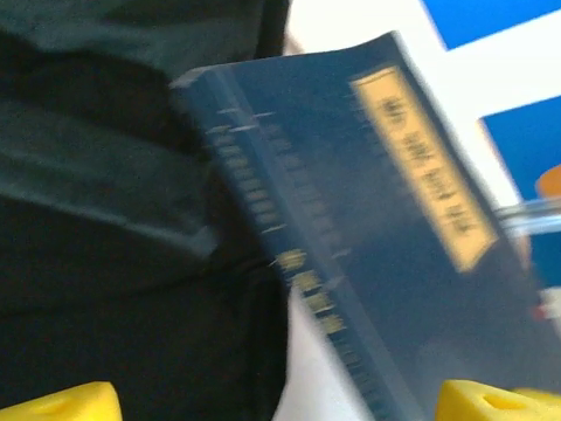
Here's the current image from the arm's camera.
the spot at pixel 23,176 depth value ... 0.18 m.
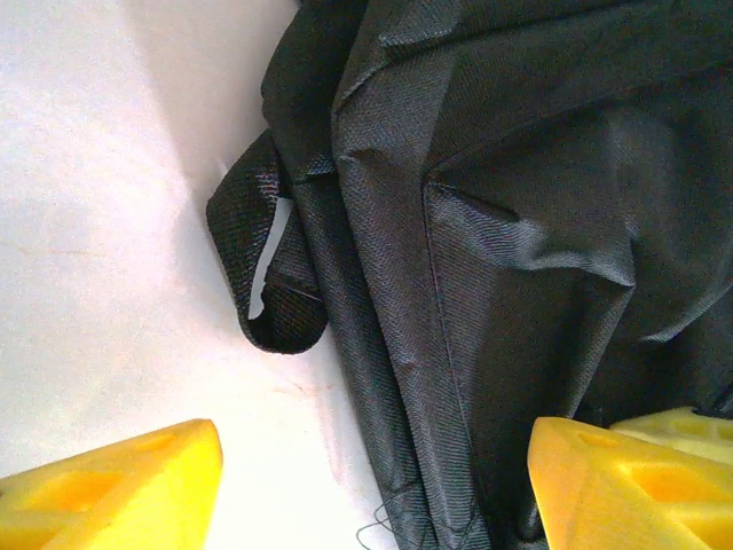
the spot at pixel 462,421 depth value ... 0.16 m.
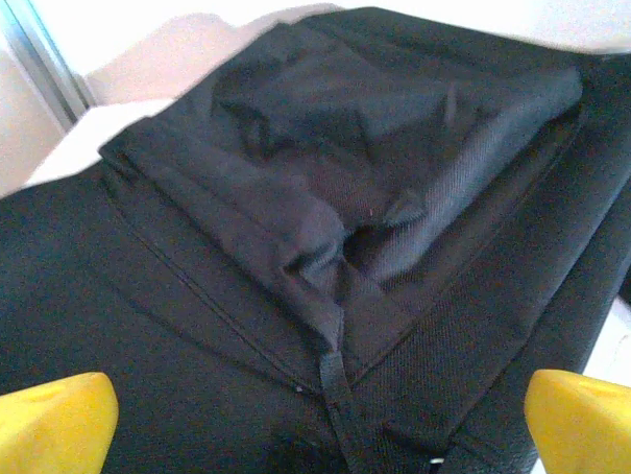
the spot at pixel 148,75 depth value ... 0.45 m.
